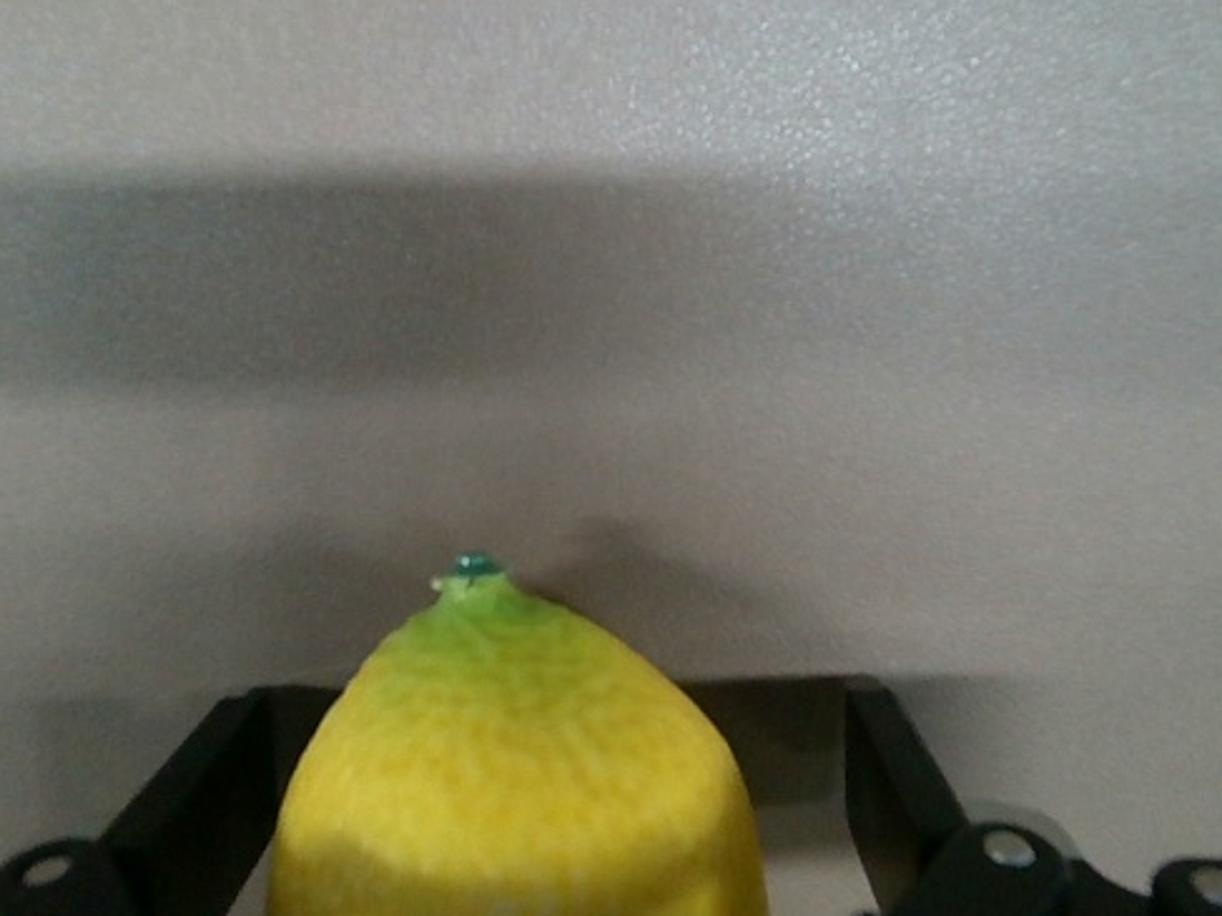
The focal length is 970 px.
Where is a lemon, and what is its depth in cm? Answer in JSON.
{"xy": [505, 786], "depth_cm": 10.2}
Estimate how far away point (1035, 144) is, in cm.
13.1
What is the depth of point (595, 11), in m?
0.128
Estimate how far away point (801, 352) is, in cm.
13.6
